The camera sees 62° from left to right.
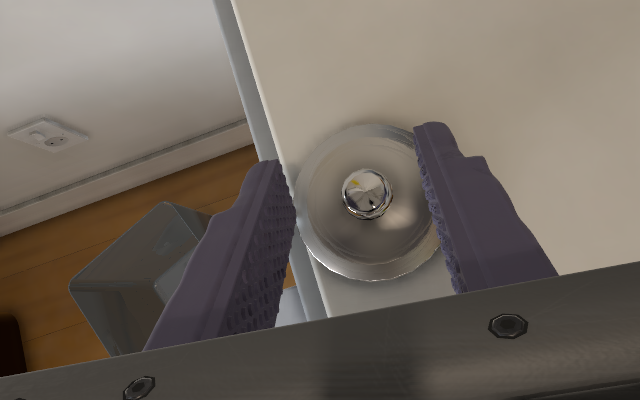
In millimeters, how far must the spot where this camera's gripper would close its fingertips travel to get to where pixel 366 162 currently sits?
39

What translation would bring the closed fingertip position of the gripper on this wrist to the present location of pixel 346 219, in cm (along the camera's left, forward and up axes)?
(0.0, 3.6, -1.7)

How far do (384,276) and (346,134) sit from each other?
0.206 feet

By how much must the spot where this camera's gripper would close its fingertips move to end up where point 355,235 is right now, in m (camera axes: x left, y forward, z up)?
(-0.003, 0.034, -0.024)

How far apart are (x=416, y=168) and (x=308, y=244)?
0.055 m

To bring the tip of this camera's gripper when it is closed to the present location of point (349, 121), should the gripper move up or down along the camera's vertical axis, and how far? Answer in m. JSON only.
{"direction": "up", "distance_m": 0.026}

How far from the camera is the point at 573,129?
21.7 cm

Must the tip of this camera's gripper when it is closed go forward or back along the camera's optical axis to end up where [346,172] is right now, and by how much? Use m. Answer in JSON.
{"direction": "forward", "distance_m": 0.039}

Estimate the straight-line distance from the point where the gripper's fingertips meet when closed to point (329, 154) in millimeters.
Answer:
44

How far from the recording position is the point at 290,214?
0.602 ft

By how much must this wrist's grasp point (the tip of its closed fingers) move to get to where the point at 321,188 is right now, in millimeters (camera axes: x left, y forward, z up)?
(11, 40, -4)

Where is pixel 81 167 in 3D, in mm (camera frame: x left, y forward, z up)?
(491, 1089, 67)

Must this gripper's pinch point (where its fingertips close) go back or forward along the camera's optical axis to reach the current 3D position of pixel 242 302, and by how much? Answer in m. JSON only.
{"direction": "back", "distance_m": 0.068}

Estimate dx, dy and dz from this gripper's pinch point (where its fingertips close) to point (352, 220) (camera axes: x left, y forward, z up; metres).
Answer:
(-0.002, 0.035, -0.018)

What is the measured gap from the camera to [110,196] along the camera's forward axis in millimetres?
1270

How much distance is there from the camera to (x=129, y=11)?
0.671 m

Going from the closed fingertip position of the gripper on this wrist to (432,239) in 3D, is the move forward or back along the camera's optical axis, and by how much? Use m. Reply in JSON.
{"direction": "forward", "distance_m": 0.030}

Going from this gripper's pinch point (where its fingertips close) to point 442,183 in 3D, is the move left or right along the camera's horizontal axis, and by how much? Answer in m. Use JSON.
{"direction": "right", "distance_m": 0.019}

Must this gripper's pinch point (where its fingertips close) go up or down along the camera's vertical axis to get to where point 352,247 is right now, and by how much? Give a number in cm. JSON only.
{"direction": "down", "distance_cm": 2.9}

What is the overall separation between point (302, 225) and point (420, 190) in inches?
2.04
